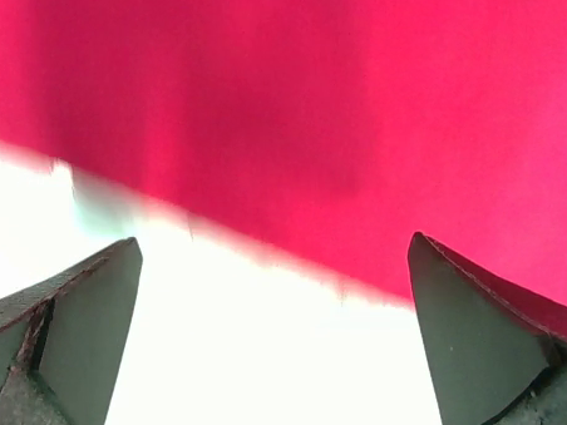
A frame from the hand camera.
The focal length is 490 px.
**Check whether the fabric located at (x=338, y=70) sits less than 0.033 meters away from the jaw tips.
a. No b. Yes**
a

